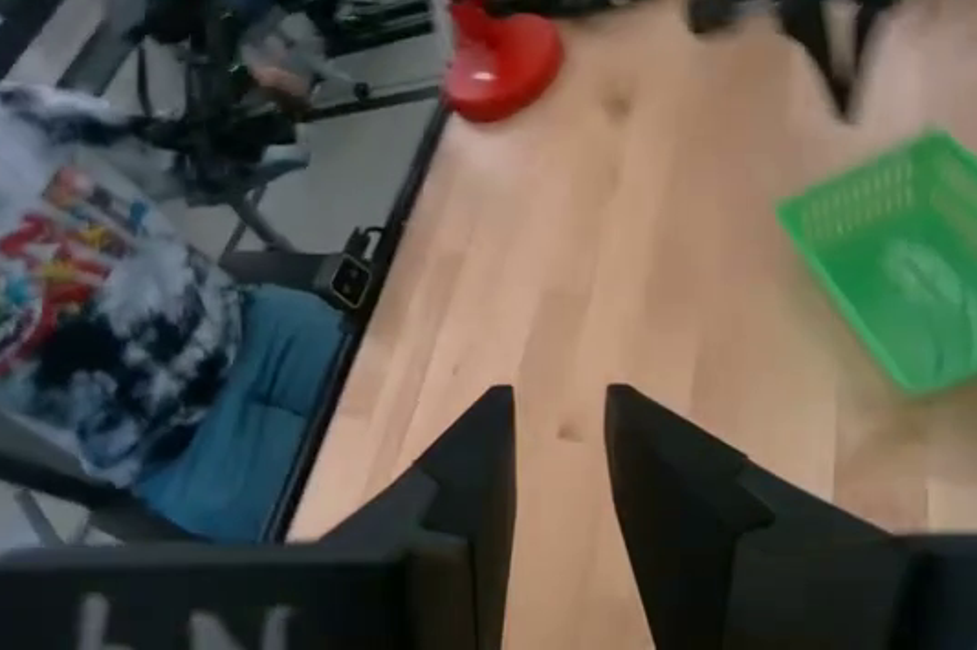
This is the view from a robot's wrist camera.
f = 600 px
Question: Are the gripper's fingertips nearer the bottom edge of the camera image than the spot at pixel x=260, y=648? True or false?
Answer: false

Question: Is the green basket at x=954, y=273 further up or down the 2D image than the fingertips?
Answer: up

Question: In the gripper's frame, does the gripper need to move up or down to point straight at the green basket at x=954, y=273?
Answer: down

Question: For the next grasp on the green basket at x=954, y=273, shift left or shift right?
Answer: right

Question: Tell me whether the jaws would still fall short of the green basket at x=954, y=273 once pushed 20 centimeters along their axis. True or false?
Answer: true

